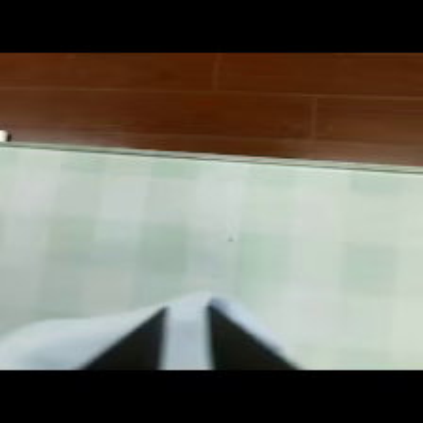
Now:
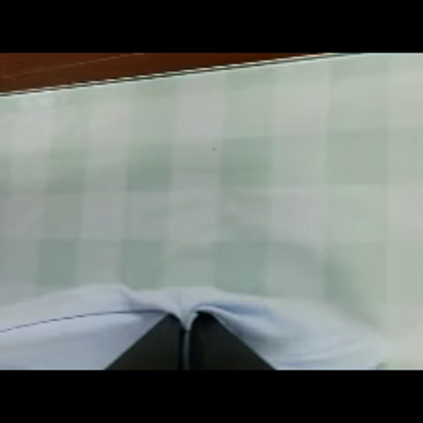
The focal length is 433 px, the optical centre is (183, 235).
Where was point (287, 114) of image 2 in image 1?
[304, 216]
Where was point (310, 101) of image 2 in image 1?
[326, 208]
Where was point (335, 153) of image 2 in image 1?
[346, 261]
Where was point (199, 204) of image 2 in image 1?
[212, 291]
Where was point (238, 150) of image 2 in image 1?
[256, 243]
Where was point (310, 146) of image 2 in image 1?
[324, 250]
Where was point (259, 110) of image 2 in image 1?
[278, 208]
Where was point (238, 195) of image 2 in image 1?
[253, 288]
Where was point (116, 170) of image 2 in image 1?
[127, 243]
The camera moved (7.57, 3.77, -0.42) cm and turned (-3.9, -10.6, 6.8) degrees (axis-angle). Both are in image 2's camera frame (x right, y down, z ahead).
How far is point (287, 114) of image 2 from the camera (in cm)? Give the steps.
Same point in image 1: (304, 216)
Lens distortion: small
With the camera's turn undone = (304, 216) rotated by (3.9, 10.6, -6.8) degrees = (392, 163)
Parallax in x = 392 - 287 = 105 px
Pixels from centre = 392 - 183 = 209 px
Depth = (focal length * move right - pixels from centre * move ahead) / parallax = (433 * 7.57 - 209 * (-0.42)) / 105 = (3277.81 - (-87.78)) / 105 = 3365.59 / 105 = 32.1 cm
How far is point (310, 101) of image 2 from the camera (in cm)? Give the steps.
Same point in image 1: (326, 208)
Lens distortion: small
With the camera's turn undone = (326, 208) rotated by (3.9, 10.6, -6.8) degrees = (417, 151)
Parallax in x = 417 - 310 = 107 px
Pixels from centre = 417 - 183 = 234 px
Depth = (focal length * move right - pixels from centre * move ahead) / parallax = (433 * 7.57 - 234 * (-0.42)) / 107 = (3277.81 - (-98.28)) / 107 = 3376.09 / 107 = 31.6 cm
